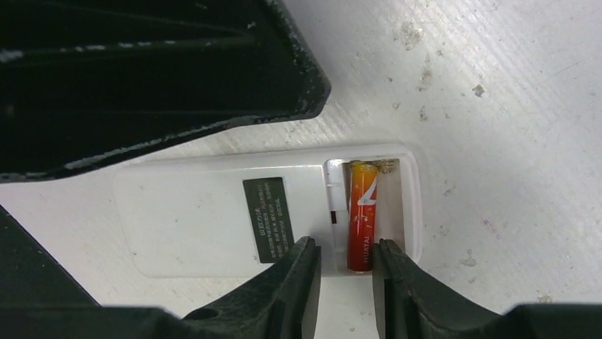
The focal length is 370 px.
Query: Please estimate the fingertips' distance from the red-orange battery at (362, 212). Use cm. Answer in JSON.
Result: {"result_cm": 1.6}
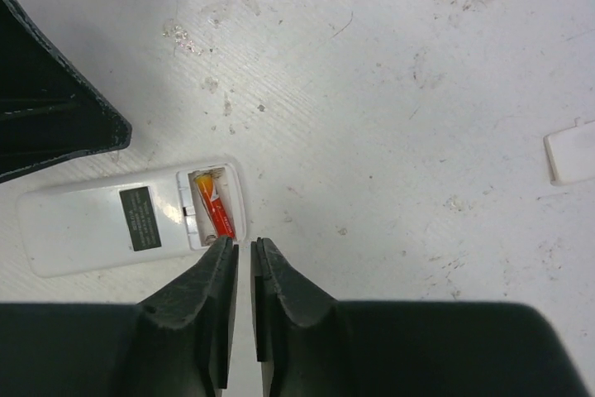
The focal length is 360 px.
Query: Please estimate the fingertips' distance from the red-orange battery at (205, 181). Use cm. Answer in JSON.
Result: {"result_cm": 7.4}
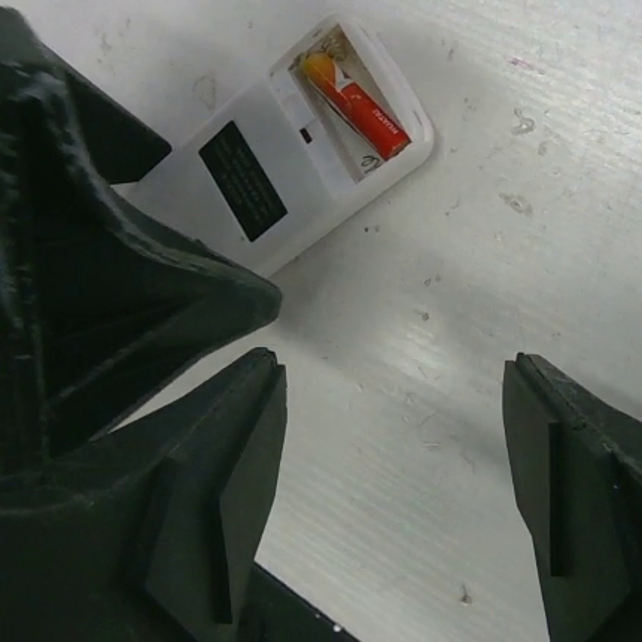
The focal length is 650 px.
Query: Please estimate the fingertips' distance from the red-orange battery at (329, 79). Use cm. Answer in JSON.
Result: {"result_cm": 9.4}
